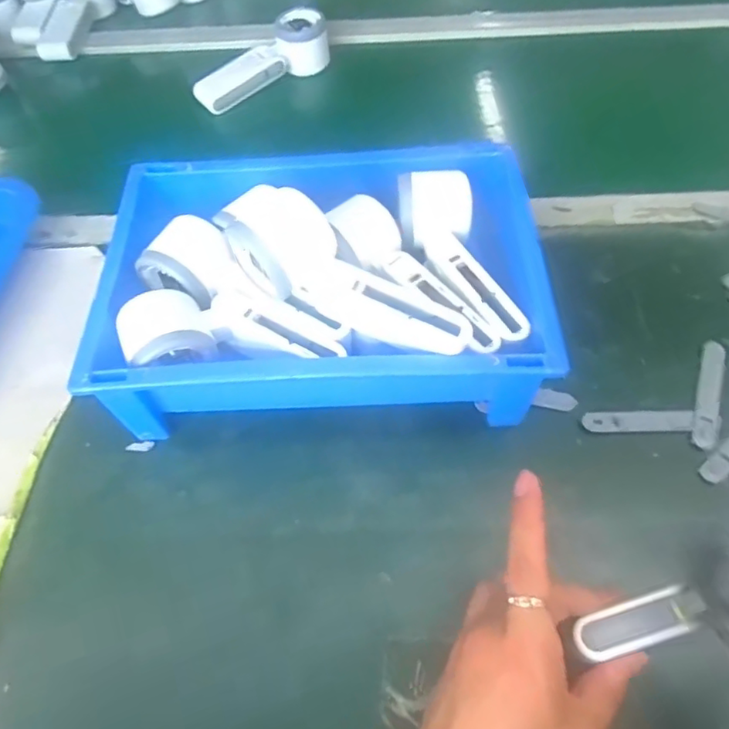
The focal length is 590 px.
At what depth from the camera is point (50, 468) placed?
0.424 meters

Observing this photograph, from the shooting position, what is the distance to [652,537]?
383mm

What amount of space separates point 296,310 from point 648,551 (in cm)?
28.0

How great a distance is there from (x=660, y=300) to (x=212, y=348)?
0.354m

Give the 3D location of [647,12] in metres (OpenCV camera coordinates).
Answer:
(0.356, -0.443, 0.743)

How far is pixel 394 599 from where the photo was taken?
36.5cm

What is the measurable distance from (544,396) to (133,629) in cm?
31.8

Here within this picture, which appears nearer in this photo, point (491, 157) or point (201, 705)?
point (201, 705)

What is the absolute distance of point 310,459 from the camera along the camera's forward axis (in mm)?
425

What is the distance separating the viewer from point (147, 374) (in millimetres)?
369

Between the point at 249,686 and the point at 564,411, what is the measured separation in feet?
0.911

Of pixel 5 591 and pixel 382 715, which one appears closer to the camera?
pixel 382 715

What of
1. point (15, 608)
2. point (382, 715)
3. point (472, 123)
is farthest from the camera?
point (472, 123)

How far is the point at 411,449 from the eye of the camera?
1.390 feet

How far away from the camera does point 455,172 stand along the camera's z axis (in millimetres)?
445

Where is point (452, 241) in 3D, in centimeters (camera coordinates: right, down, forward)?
(6.3, -8.8, 42.4)

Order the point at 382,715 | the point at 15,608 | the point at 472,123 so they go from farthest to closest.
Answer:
the point at 472,123, the point at 15,608, the point at 382,715

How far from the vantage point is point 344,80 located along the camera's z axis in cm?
75.4

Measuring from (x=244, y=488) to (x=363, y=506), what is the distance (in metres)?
0.086

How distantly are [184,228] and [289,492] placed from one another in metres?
0.205

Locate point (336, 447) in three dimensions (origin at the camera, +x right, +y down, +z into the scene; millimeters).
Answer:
(-20, 60, 428)

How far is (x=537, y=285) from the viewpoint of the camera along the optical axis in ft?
1.293

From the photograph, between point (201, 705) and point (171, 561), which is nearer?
point (201, 705)
